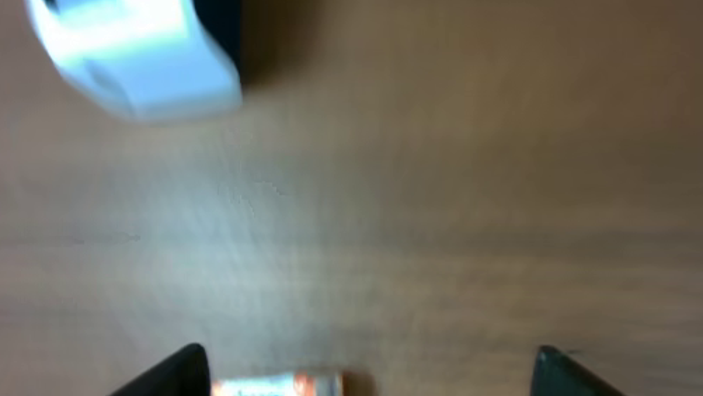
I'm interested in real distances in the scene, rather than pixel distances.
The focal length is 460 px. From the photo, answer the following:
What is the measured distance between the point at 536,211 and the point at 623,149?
0.150ft

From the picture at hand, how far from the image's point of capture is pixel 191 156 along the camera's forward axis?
267 mm

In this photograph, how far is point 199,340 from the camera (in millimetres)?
239

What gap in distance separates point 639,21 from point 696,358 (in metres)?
0.147

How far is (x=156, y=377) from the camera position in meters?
0.077

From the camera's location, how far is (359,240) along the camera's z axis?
0.729 ft

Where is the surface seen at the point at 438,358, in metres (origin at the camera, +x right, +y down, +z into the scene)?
(0.038, 0.071, 0.199)

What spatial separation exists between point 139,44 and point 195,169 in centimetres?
7.4

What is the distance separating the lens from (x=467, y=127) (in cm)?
21.7

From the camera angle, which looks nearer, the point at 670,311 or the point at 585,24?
the point at 670,311

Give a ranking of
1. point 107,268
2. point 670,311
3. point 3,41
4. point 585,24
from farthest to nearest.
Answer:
1. point 3,41
2. point 107,268
3. point 585,24
4. point 670,311

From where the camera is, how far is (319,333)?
21.9cm

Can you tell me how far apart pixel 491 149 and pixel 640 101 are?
6.7 cm

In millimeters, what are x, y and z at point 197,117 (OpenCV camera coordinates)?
(-90, -47, 271)

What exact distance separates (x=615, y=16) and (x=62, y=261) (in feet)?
1.085

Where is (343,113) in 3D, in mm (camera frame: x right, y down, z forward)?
(-4, -45, 241)

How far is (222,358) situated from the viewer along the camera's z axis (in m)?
0.232

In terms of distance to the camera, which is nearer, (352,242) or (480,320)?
(480,320)

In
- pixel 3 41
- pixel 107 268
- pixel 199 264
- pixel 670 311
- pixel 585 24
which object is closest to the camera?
pixel 670 311

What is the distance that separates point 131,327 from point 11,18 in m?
0.264

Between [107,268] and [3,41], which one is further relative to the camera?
[3,41]

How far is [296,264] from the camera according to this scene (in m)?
0.230

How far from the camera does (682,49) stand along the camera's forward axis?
0.193m
